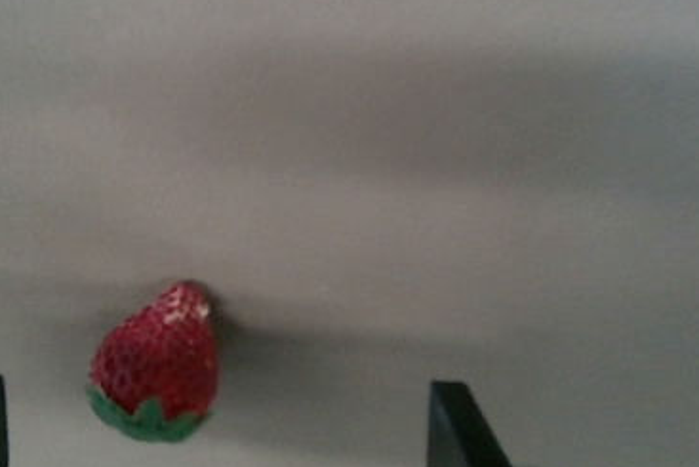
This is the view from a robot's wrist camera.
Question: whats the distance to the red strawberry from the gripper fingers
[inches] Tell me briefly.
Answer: Measured at the fingertips, my distance to the red strawberry is 0.9 in.

